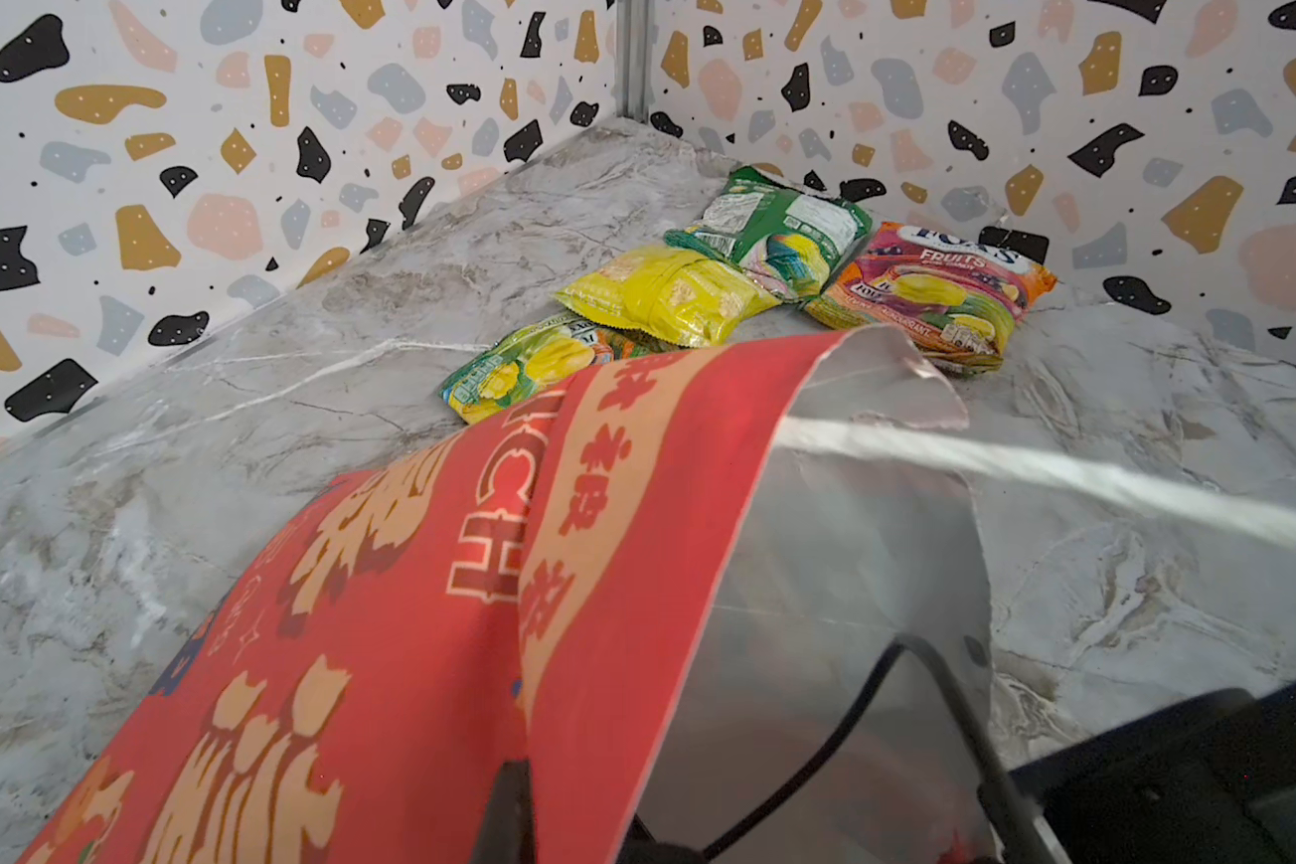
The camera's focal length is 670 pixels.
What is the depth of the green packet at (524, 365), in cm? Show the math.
Physical size ≈ 13.5 cm
Edge pixels: (439, 396), (621, 330)
Size in the image = √((621 − 439)² + (396 − 330)²) = 194 px
Depth = focal length × physical size ÷ size in the image = 670 × 13.5 ÷ 194 = 46.6 cm
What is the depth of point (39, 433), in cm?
46.9
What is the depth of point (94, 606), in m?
0.377
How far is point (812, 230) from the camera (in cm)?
53.6
